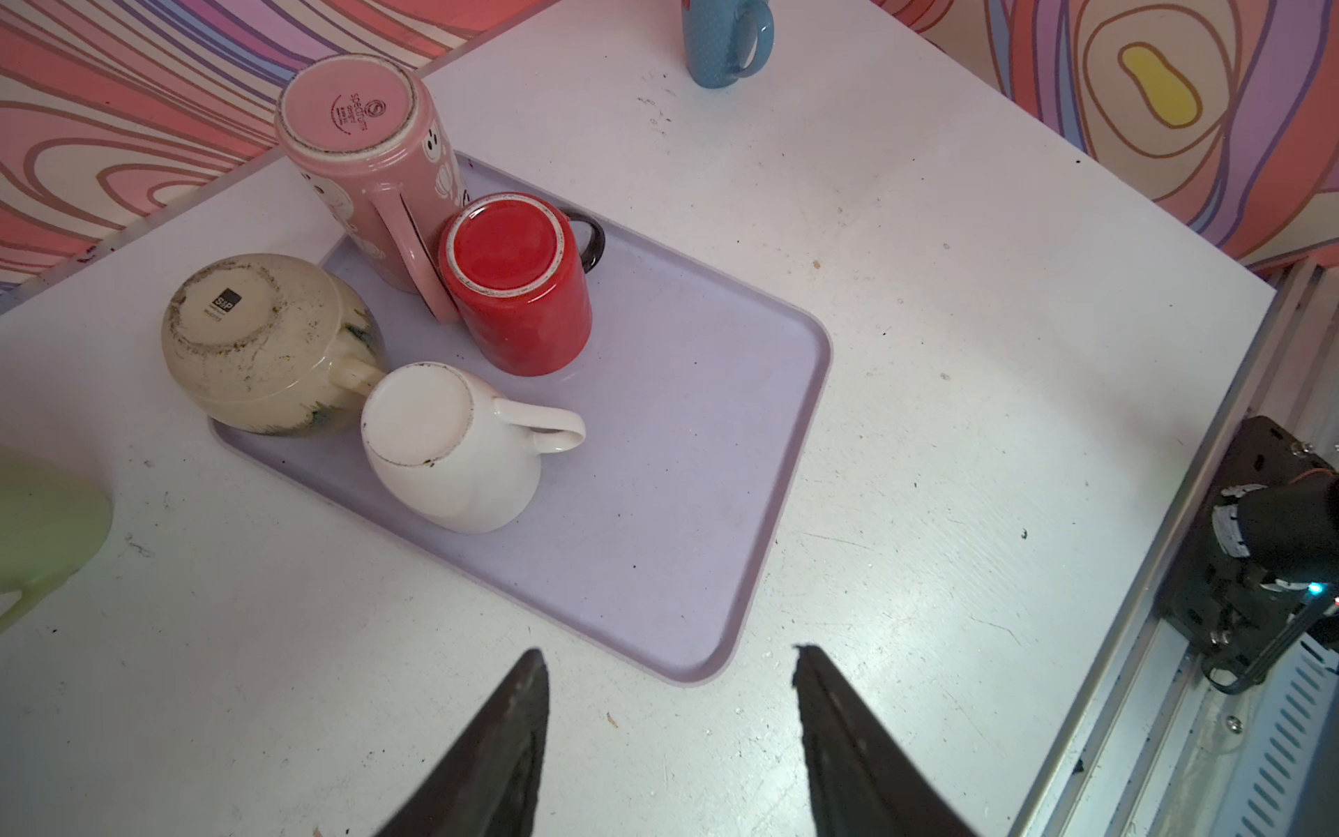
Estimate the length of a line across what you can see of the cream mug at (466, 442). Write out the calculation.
Physical size ≈ 8.1 cm
Edge pixels: (436, 523), (489, 384)
Size in the image = √((489 - 436)² + (523 - 384)²) = 149 px
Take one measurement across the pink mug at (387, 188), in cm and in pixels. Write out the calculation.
Physical size ≈ 8.0 cm
Edge pixels: (342, 223), (448, 143)
Size in the image = √((448 - 342)² + (223 - 143)²) = 133 px
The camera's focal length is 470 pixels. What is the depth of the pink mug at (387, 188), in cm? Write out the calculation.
Distance = focal length × physical size / size in the image = 470 × 8.0 / 133 = 28.3 cm
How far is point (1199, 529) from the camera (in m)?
0.350
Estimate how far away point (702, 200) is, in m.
0.418
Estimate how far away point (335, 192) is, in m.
0.270
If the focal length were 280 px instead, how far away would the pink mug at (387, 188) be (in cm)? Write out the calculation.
Distance = focal length × physical size / size in the image = 280 × 8.0 / 133 = 16.8 cm
